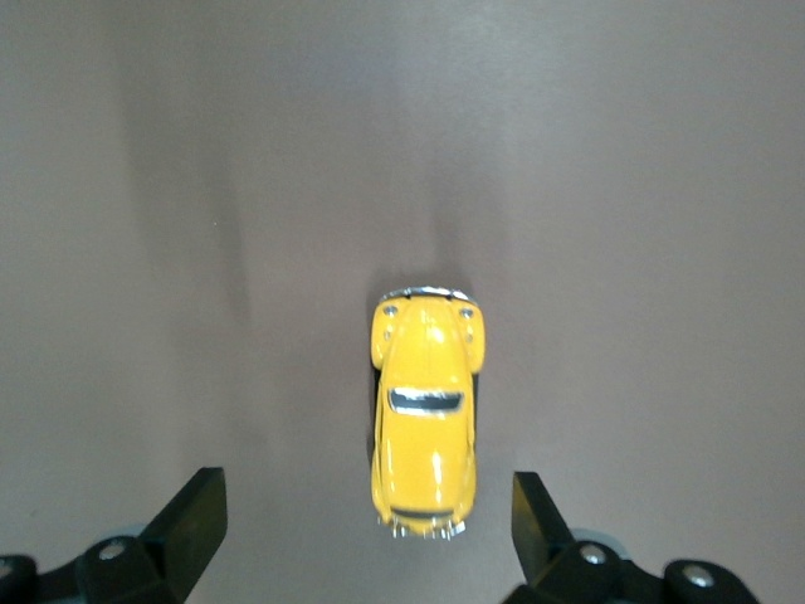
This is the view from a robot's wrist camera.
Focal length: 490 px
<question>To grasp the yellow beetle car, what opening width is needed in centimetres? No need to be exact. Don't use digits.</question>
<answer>four centimetres</answer>
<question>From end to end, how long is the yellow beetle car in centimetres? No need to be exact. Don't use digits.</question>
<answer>ten centimetres</answer>
